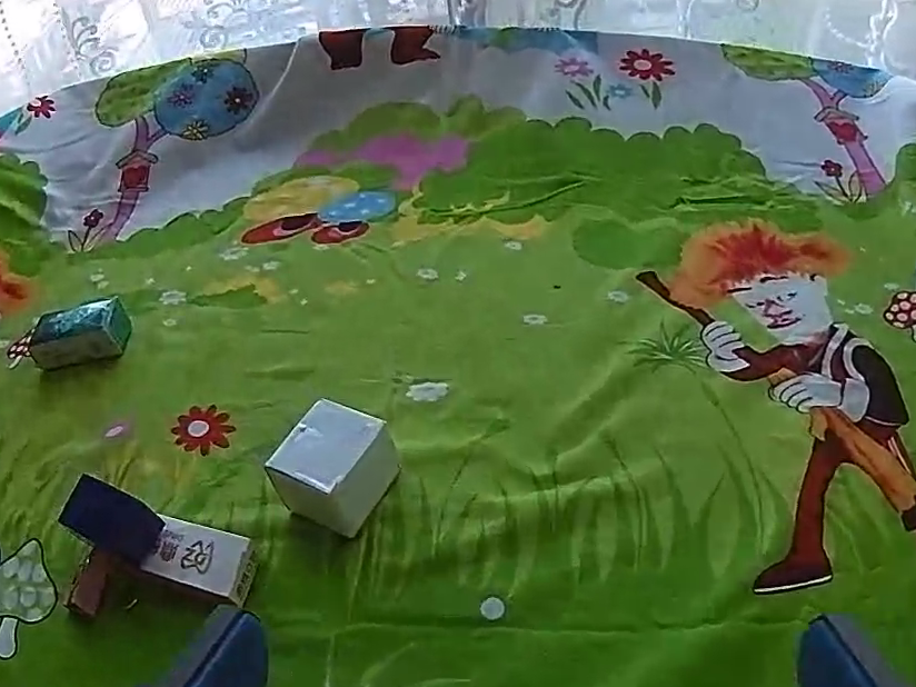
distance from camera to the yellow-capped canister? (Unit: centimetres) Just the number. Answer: Yellow-capped canister not visible.
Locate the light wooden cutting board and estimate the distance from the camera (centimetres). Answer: Light wooden cutting board not visible.
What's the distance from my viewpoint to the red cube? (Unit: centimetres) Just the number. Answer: Not in this picture.
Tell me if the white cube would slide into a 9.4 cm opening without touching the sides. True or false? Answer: True.
